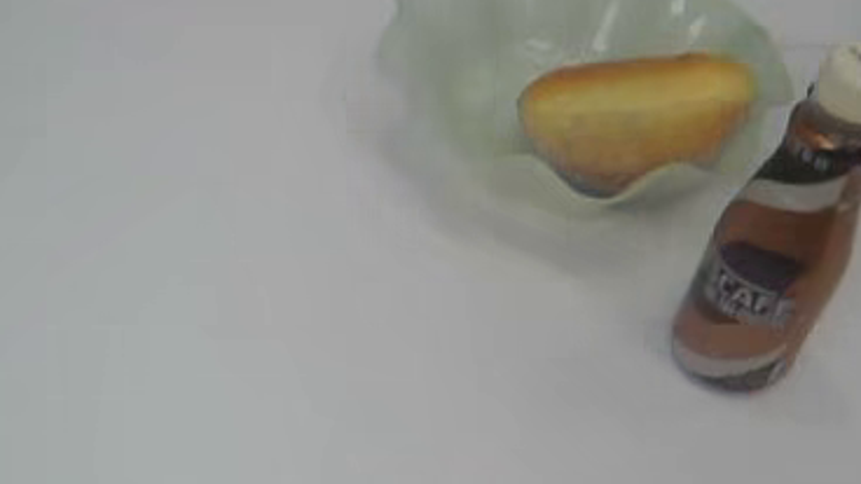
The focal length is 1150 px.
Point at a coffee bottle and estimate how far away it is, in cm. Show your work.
Pixel: (775, 260)
Edge pixels: (745, 189), (852, 242)
Apparent size = √((852 - 745)² + (242 - 189)²) = 119 px
True size ≈ 4.9 cm
Distance = focal length · true size / apparent size = 1150 · 4.9 / 119 = 47.4 cm
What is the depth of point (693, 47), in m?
0.64
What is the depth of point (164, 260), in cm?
57.7
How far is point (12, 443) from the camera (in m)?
0.50
